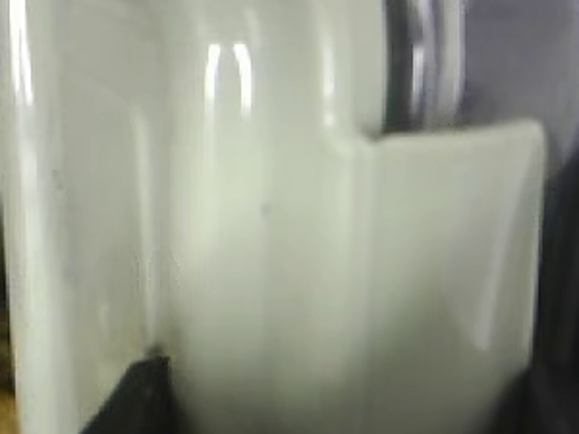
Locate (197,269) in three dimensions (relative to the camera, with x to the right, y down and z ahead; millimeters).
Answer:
(-10, 6, 102)

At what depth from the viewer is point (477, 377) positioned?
100 mm

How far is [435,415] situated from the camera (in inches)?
3.88

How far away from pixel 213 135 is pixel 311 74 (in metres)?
0.01

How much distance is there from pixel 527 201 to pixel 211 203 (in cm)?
3.3

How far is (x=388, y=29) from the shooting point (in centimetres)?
9.0

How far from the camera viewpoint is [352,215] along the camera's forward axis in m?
0.09

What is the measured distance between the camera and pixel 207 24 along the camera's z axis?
0.313ft

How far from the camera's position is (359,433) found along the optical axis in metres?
0.10

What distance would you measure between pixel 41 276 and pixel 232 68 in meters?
0.07

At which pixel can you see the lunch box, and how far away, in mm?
[251, 184], 95 mm

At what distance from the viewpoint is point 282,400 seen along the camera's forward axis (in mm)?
98

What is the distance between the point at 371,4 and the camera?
0.292 ft

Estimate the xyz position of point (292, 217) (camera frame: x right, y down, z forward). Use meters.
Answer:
(0.000, 0.000, 0.093)
